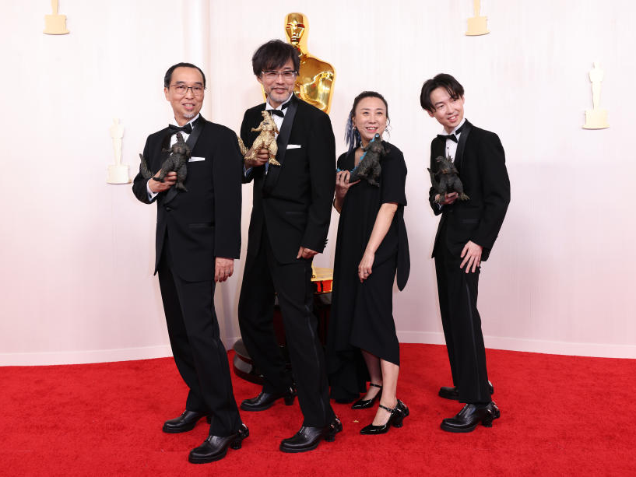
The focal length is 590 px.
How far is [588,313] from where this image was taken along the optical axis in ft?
13.2

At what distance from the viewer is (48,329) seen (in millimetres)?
3992

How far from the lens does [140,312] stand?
411 centimetres

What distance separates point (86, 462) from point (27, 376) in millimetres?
1530

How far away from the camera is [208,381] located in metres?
2.47

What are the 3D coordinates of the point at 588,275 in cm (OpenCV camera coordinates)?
(186, 25, 403)

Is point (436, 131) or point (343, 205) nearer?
point (343, 205)

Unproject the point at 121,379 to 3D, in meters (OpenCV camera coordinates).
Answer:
(-1.21, 0.87, 3.62)

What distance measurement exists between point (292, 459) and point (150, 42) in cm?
291

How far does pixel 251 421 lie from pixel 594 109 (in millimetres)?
2959

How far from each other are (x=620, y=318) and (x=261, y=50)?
3006mm

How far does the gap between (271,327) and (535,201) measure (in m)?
2.20

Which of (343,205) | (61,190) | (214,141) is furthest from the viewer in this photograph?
(61,190)

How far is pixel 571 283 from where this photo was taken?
4070mm

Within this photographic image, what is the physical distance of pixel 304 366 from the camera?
2.51m

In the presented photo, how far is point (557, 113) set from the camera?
402 centimetres

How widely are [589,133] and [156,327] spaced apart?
325 cm

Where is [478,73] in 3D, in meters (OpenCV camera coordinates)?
(1.15, -1.18, 4.21)

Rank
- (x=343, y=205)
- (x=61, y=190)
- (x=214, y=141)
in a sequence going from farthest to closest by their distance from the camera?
1. (x=61, y=190)
2. (x=343, y=205)
3. (x=214, y=141)

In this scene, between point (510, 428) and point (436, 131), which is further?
point (436, 131)

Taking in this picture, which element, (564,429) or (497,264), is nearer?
(564,429)

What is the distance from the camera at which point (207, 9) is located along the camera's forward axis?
164 inches

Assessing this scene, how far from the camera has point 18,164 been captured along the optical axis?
389 cm
